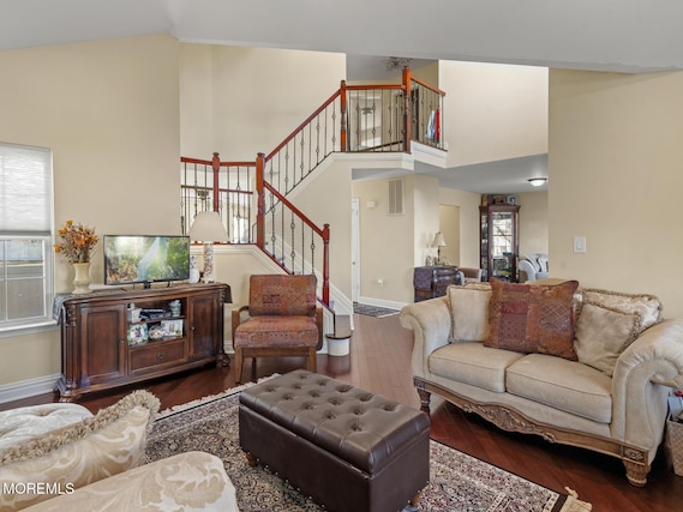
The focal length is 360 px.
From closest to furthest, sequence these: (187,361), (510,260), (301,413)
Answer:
(301,413) → (187,361) → (510,260)

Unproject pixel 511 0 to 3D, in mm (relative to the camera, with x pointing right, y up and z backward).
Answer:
(1001, 1504, -2105)

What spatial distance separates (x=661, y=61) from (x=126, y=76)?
440 centimetres

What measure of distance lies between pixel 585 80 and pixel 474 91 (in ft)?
11.1

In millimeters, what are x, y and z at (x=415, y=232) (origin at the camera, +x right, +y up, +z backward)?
(1387, 450, -6673)

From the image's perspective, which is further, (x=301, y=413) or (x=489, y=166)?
(x=489, y=166)

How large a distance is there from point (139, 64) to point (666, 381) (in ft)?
15.6

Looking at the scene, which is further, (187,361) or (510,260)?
(510,260)

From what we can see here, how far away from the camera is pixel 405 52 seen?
278 centimetres

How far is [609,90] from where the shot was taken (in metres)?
2.83

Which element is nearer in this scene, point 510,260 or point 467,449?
point 467,449

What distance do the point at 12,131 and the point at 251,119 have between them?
4.12 metres

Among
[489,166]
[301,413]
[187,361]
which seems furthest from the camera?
[489,166]

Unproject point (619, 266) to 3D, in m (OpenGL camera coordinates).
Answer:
(2.17, -0.08, -2.81)

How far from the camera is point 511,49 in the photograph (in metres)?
2.52

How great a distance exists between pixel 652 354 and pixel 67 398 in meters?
3.89

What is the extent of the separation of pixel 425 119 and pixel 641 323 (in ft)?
16.5

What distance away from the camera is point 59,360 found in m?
3.14

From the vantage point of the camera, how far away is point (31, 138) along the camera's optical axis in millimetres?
2920

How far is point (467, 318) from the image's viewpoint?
285 centimetres

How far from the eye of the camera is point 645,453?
1.85 m

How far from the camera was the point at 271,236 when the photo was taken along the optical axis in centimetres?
536

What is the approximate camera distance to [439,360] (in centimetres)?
260
